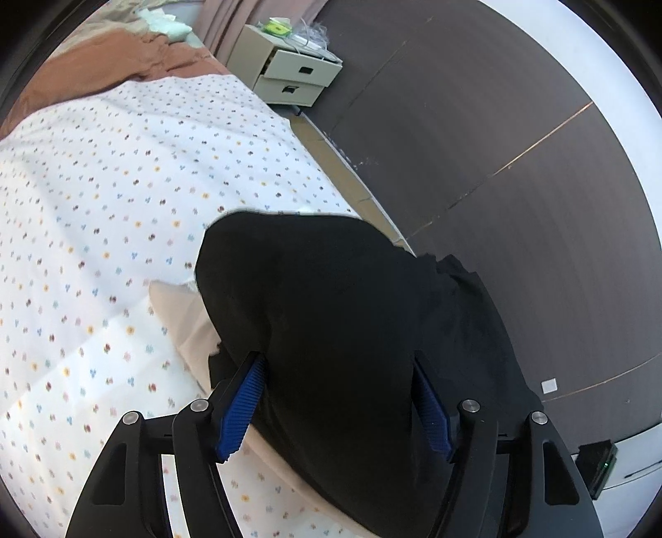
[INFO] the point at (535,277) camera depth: 34.4 in
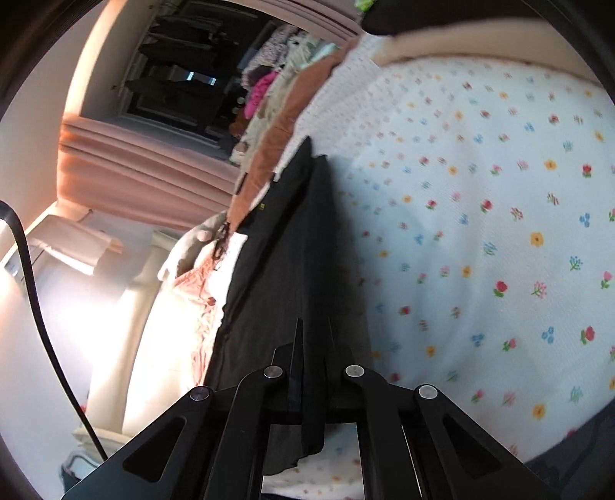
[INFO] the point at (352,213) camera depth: 9.4 in
